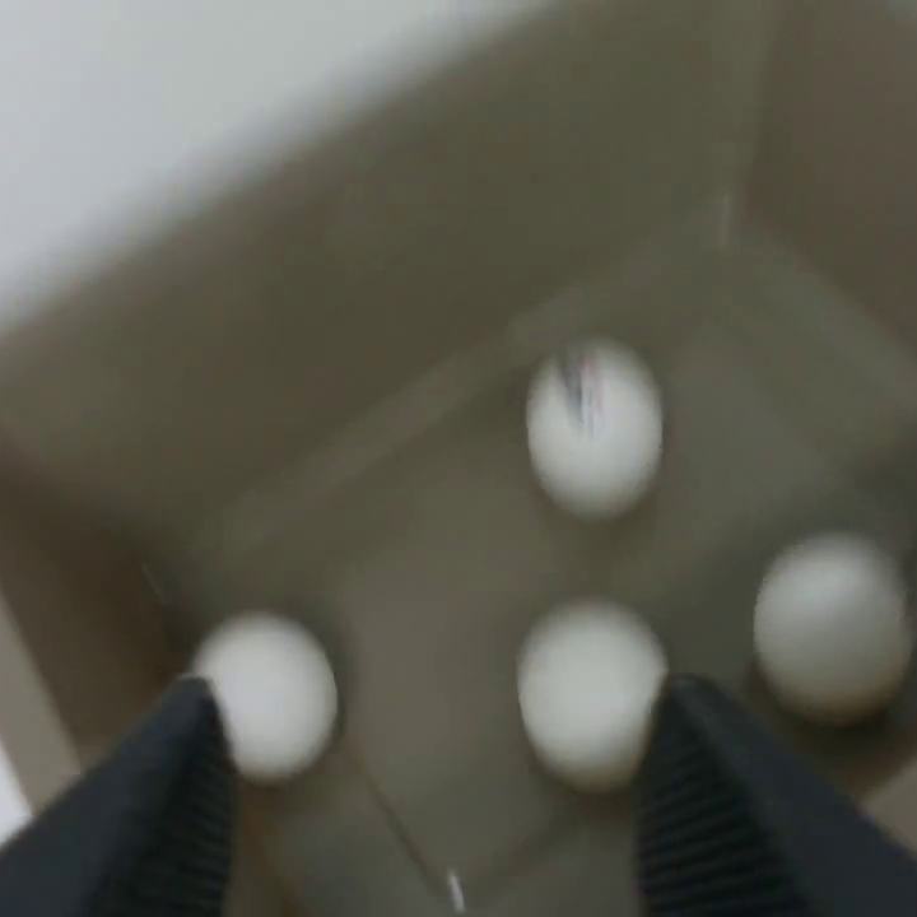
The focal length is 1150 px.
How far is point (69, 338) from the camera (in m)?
0.28
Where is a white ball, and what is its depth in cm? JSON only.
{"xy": [261, 660], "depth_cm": 30.4}
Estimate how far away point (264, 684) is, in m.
0.30
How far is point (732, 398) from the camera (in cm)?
35.7
